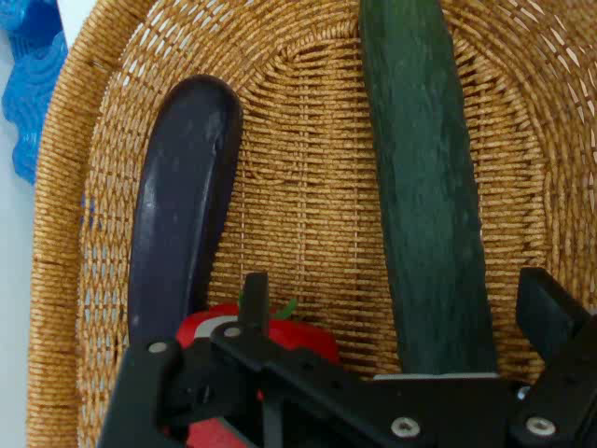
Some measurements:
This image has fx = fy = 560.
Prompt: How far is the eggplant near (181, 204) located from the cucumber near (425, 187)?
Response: About 0.112 m.

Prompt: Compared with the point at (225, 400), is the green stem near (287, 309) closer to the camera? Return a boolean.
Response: False

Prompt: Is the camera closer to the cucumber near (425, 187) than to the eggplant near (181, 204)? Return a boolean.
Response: True

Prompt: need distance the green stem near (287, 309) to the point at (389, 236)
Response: About 0.074 m.

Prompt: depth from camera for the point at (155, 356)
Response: About 0.126 m.

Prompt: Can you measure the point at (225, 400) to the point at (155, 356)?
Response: About 0.019 m.

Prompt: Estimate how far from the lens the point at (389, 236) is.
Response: About 0.221 m.

